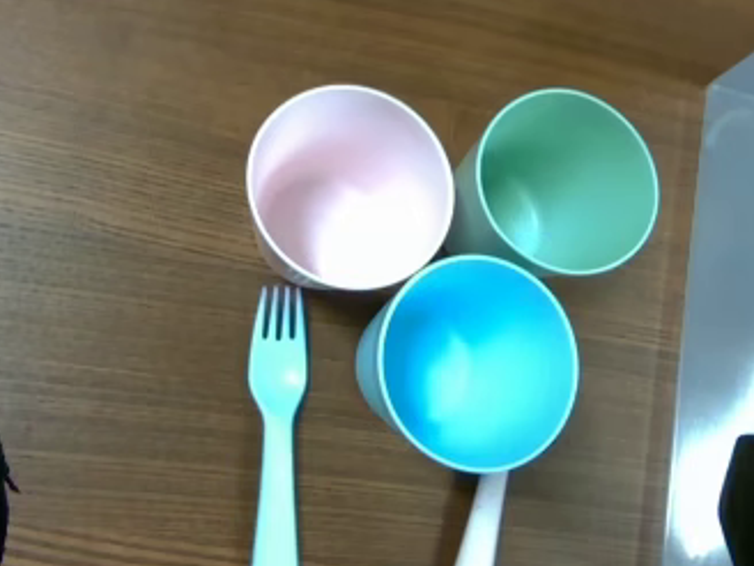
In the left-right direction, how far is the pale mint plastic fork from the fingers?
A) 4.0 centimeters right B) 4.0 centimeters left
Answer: B) 4.0 centimeters left
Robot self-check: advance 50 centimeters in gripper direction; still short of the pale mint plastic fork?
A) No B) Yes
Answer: A) No
